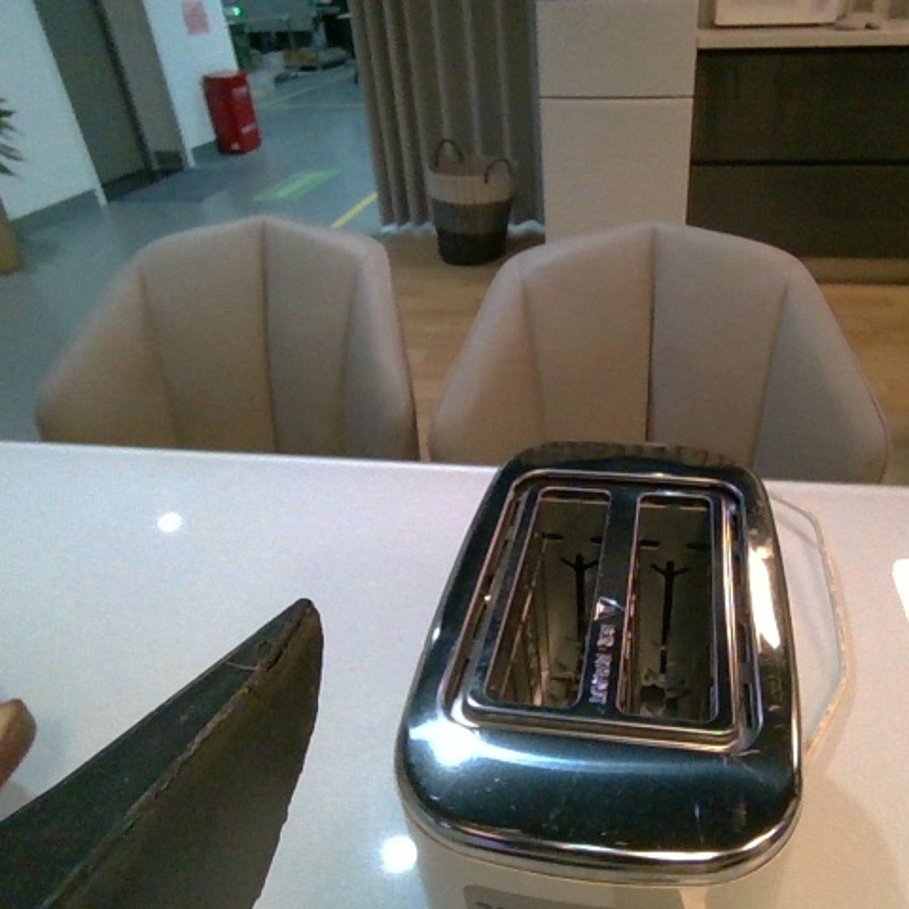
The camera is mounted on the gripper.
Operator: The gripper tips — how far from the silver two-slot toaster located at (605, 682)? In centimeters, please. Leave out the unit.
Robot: 20.6
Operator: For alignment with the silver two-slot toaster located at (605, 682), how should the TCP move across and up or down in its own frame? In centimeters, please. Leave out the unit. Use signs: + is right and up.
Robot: [0.6, -15.3]
